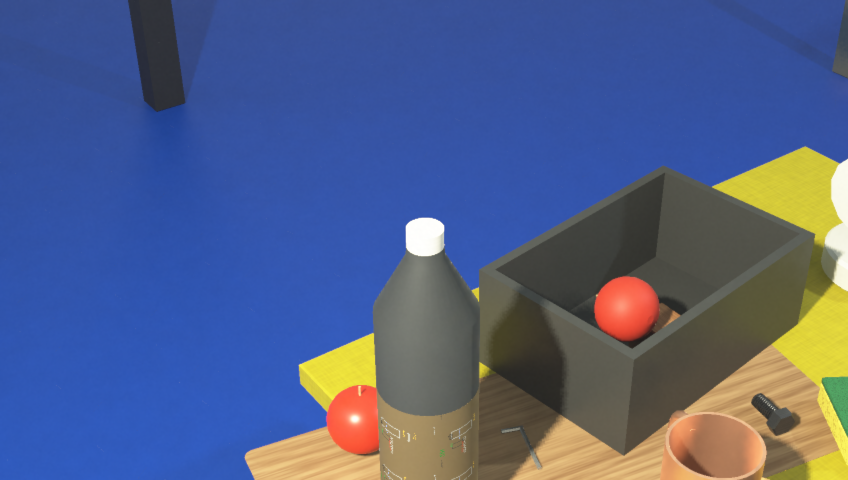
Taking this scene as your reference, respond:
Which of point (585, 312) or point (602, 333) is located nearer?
point (602, 333)

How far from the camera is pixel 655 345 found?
1.13 meters

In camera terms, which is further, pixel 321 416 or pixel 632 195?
pixel 321 416

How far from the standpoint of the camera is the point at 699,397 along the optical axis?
124.2 centimetres

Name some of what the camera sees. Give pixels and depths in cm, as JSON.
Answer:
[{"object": "bolt", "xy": [773, 415], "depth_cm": 118.9}, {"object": "hex key", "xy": [526, 441], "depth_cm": 119.0}]

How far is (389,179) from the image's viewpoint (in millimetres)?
2971

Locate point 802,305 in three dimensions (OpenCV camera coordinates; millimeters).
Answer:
(428, 74, 1373)

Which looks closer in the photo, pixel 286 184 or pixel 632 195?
pixel 632 195

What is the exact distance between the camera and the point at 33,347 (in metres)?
2.44

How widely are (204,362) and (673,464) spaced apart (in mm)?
1516

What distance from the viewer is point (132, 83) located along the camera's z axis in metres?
3.43

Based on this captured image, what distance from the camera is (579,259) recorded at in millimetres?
1336

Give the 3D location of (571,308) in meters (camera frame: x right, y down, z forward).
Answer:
(0.166, 0.077, 1.366)

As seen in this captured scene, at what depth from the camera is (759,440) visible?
1042 millimetres

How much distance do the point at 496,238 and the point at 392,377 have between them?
5.816 ft

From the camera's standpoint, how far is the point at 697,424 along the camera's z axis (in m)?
1.08

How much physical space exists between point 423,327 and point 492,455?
0.27 meters

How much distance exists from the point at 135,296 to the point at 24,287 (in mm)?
250
